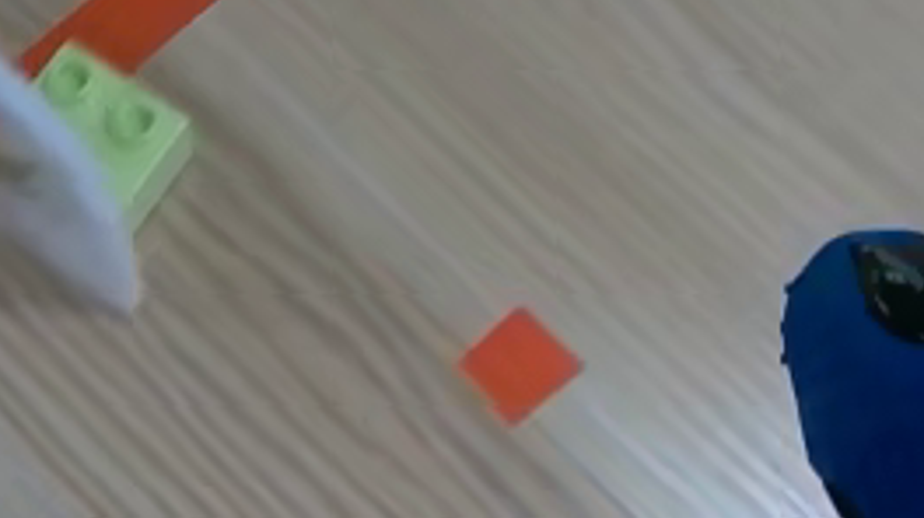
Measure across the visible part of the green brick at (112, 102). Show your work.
True size ≈ 3.6 cm
Edges: (71, 42), (168, 184)
Apparent size = √((168 - 71)² + (184 - 42)²) = 172 px
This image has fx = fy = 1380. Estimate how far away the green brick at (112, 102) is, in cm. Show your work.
Distance from the camera = focal length · true size / apparent size = 1380 · 3.6 / 172 = 28.9 cm
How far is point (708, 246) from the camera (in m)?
0.30
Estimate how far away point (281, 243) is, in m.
0.30
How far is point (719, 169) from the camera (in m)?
0.31
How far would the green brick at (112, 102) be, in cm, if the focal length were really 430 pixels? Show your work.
Distance from the camera = focal length · true size / apparent size = 430 · 3.6 / 172 = 9.0 cm
